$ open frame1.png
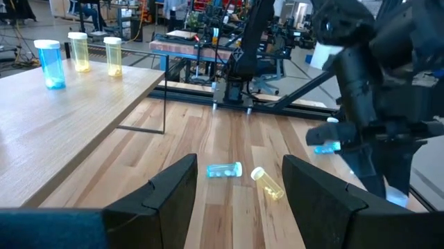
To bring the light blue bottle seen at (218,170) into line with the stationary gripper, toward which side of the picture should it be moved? Right
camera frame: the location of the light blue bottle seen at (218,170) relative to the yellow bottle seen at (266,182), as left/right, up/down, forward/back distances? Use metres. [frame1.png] Left 0.089 m, up 0.024 m, back 0.003 m
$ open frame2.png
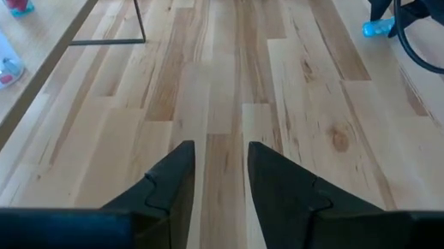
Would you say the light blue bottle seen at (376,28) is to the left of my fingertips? No
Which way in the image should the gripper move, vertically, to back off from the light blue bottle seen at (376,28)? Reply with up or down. Down
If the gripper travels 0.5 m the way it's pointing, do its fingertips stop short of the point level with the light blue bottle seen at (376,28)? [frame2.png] No
